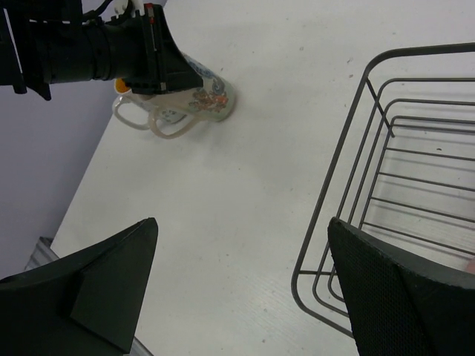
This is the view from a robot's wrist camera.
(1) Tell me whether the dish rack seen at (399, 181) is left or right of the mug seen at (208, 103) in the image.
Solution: right
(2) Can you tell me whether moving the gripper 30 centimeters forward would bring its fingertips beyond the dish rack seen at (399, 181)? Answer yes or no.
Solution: yes
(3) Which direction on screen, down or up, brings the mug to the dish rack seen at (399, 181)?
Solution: down
